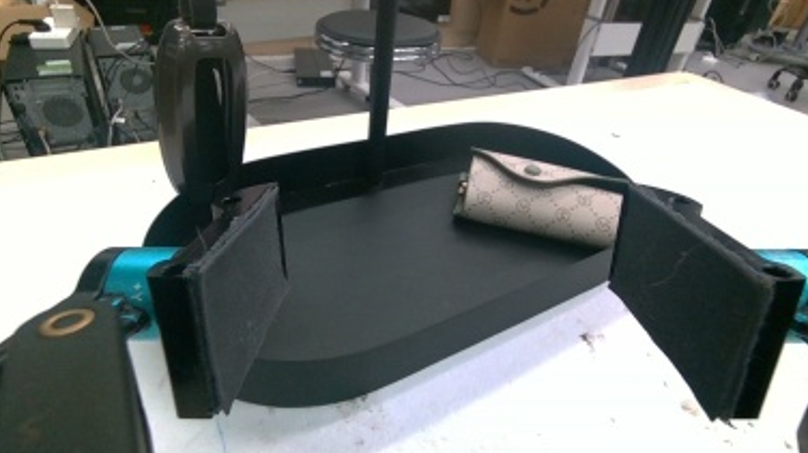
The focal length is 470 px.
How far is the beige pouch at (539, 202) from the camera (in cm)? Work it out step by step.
True size ≈ 4.7 cm
Endpoints: (533, 232), (548, 163)
Size in the image = sqrt((548 - 533)^2 + (232 - 163)^2) = 71 px
Distance from the camera = focal length * true size / size in the image = 470 * 4.7 / 71 = 31.1 cm
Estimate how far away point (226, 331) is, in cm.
7.6
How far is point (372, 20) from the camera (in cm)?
120.0
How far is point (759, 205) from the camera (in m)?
0.369
